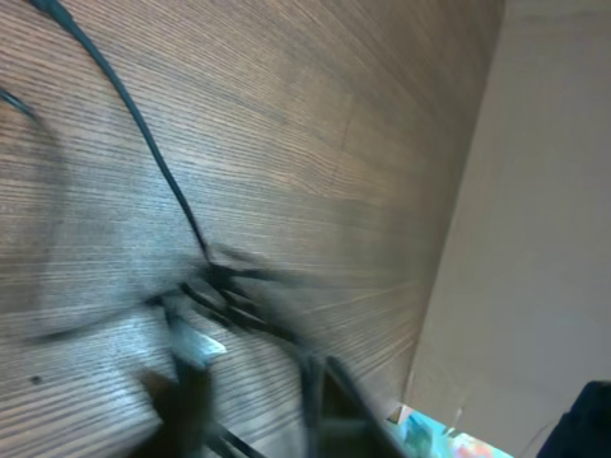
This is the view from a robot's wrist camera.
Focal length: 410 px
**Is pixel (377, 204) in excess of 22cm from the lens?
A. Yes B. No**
A

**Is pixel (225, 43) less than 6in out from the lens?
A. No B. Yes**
A

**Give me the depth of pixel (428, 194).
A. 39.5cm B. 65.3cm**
B

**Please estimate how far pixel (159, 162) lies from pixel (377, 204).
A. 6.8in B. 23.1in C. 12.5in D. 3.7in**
C

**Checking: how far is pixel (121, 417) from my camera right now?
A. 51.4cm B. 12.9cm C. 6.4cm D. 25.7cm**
D

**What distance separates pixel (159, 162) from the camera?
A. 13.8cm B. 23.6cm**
B

